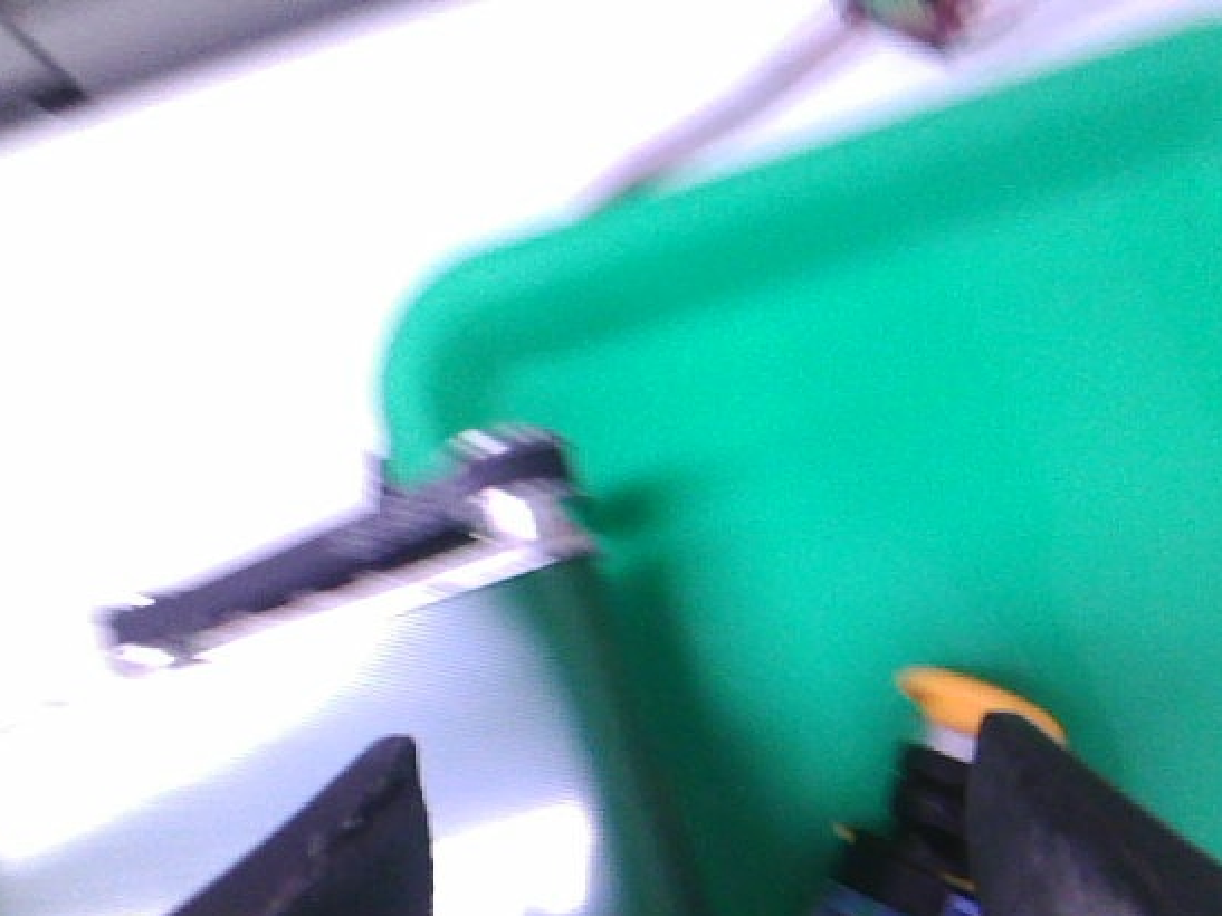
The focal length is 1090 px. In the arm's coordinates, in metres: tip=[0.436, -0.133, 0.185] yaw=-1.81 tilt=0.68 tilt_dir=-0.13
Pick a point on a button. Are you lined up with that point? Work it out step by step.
Button: at (930, 894)
Spot straight below the gripper: (766, 846)
Error right in the picture: about 0.037 m
Error up in the picture: about -0.012 m
Picture right, in the arm's axes = (cos(yaw), sin(yaw)) = (cos(-1.81), sin(-1.81)) = (-0.237, -0.972)
Picture up, in the arm's axes = (-sin(yaw), cos(yaw)) = (0.972, -0.237)
Move = error right * picture right + error up * picture up = 0.037 * (-0.237, -0.972) + (-0.012) * (0.972, -0.237) = (-0.020, -0.033) m
New position = tip + move = (0.436, -0.133) + (-0.020, -0.033) = (0.416, -0.166) m
Length of the move = sqrt((-0.020)^2 + (-0.033)^2) = 0.039 m
Lined up (within 0.02 m)? 0.039 >= 0.02, so no
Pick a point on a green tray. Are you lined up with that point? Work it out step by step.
Green tray: at (1053, 380)
Spot straight below the gripper: (766, 846)
Error right in the picture: about 0.086 m
Error up in the picture: about 0.121 m
Picture right, in the arm's axes = (cos(yaw), sin(yaw)) = (cos(-1.81), sin(-1.81)) = (-0.237, -0.972)
Picture up, in the arm's axes = (-sin(yaw), cos(yaw)) = (0.972, -0.237)
Move = error right * picture right + error up * picture up = 0.086 * (-0.237, -0.972) + 0.121 * (0.972, -0.237) = (0.097, -0.112) m
New position = tip + move = (0.436, -0.133) + (0.097, -0.112) = (0.533, -0.245) m
Length of the move = sqrt(0.097^2 + (-0.112)^2) = 0.148 m
Lined up (within 0.02 m)? 0.148 >= 0.02, so no
